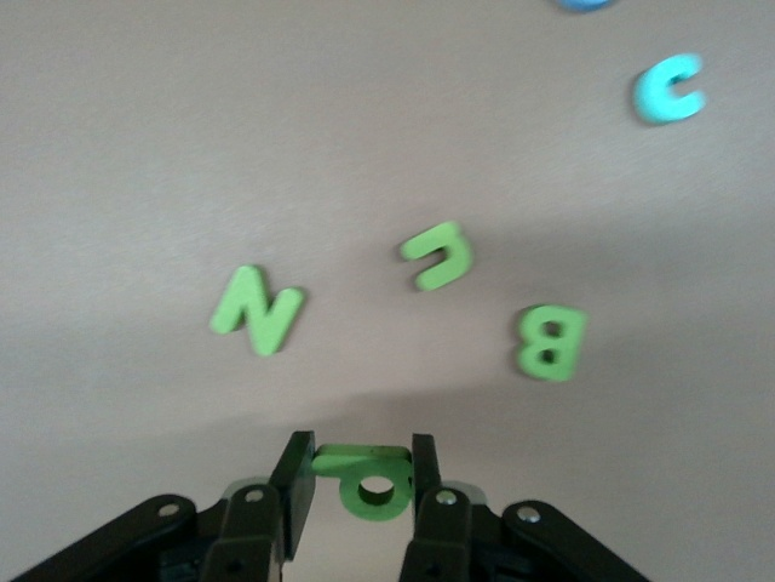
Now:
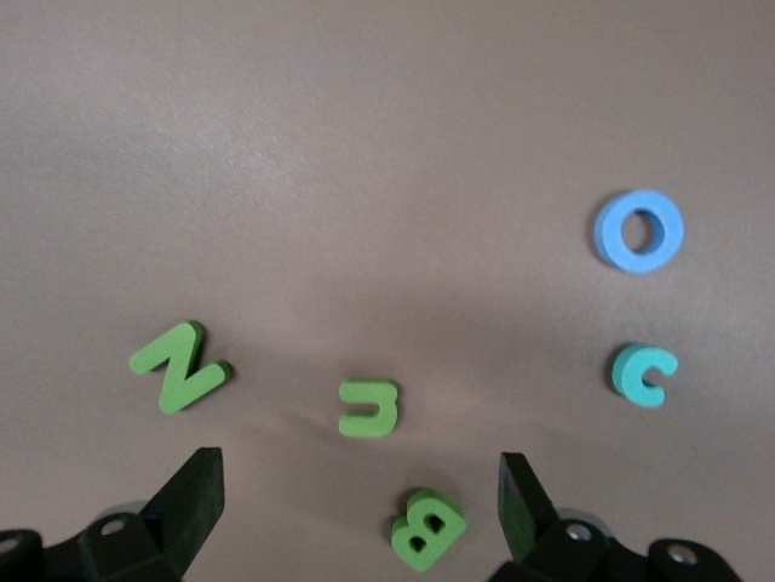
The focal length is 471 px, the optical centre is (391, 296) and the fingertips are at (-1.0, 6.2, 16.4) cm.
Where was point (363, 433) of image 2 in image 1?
[446, 279]
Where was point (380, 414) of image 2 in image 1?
[453, 252]
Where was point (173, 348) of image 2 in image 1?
[242, 294]
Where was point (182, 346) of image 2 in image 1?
[248, 287]
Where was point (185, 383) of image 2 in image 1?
[270, 318]
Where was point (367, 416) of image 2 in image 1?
[442, 261]
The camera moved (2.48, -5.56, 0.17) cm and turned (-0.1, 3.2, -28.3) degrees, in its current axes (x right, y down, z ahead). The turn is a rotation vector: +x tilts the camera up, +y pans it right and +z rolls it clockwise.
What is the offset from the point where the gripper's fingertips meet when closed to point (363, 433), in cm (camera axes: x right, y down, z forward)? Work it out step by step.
Same point in image 1: (446, 279)
Lens distortion: small
With the camera's turn undone = (446, 279) rotated by (0.1, -3.2, 28.3) degrees = (422, 300)
Parallax in y = 300 − 433 = -133 px
Pixels from centre = 300 − 296 = 4 px
Depth = (focal length × move down − pixels from centre × move ahead) / parallax = (471 × (-5.56) − 4 × 0.17) / (-133) = (-2618.76 − 0.68) / (-133) = -2619.44 / (-133) = 19.7 cm
Right of the camera = (x − centre x) × depth / focal length = (363 − 391) × 19.7 / 471 = -1.2 cm
Down from the camera = (y − centre y) × depth / focal length = (433 − 296) × 19.7 / 471 = 5.7 cm
From the fingertips = (right, down, depth) − fingertips = (-1.2, 5.7, 19.7) − (-1.0, 6.2, 16.4) = (-0.2, -0.5, 3.3) cm
Is that point where the fingertips would close? no
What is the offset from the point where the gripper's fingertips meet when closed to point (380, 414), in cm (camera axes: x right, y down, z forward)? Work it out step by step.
Same point in image 1: (453, 252)
Lens distortion: small
With the camera's turn undone = (453, 252) rotated by (0.1, -3.2, 28.3) degrees = (441, 280)
Parallax in y = 280 − 414 = -134 px
Pixels from centre = 280 − 296 = -16 px
Depth = (focal length × move down − pixels from centre × move ahead) / parallax = (471 × (-5.56) − (-16) × 0.17) / (-134) = (-2618.76 − (-2.72)) / (-134) = -2616.04 / (-134) = 19.5 cm
Right of the camera = (x − centre x) × depth / focal length = (380 − 391) × 19.5 / 471 = -0.5 cm
Down from the camera = (y − centre y) × depth / focal length = (414 − 296) × 19.5 / 471 = 4.9 cm
From the fingertips = (right, down, depth) − fingertips = (-0.5, 4.9, 19.5) − (-1.0, 6.2, 16.4) = (0.5, -1.3, 3.1) cm
Is that point where the fingertips would close? no
